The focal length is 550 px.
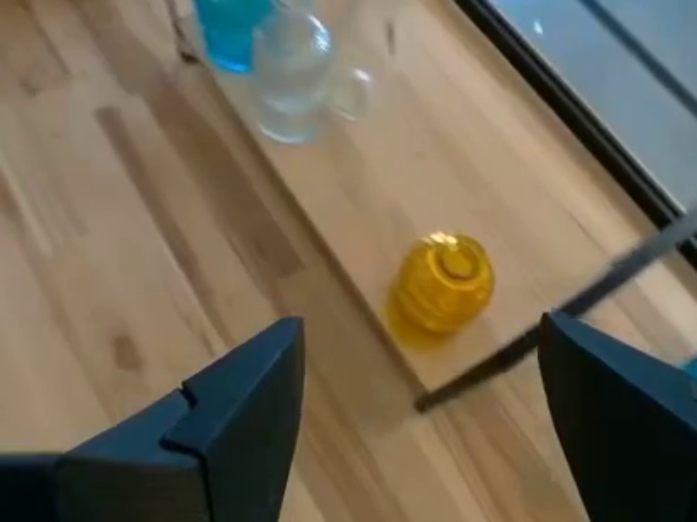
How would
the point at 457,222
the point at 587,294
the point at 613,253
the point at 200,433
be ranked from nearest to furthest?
the point at 200,433
the point at 587,294
the point at 457,222
the point at 613,253

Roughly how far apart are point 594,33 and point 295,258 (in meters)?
1.87

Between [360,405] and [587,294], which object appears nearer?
[587,294]

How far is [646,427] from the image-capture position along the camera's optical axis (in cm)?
7.0

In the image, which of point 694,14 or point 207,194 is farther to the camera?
point 694,14

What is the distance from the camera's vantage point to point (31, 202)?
461 millimetres

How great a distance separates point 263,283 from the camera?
0.46 meters

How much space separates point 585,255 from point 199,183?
33.8cm

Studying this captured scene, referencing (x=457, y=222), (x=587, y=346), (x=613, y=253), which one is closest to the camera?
(x=587, y=346)

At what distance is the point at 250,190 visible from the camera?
0.49 metres

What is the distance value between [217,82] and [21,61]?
0.648 feet

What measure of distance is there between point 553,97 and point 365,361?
1.140 ft

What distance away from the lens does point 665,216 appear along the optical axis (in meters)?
0.52

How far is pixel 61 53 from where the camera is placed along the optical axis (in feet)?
1.72

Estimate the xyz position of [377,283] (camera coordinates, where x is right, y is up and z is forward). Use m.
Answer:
(0.022, -0.017, 0.420)

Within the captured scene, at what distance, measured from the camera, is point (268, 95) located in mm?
422

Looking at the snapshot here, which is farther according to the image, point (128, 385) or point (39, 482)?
point (128, 385)

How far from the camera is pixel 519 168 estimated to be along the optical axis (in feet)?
1.58

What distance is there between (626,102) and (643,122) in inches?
3.54

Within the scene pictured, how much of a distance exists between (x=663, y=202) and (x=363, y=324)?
0.33 meters

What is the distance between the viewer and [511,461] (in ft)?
1.38

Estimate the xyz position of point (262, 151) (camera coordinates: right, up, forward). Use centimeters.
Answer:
(-7.2, 9.2, 46.4)

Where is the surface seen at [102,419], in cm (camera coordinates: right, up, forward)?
(-17.5, -11.3, 40.2)
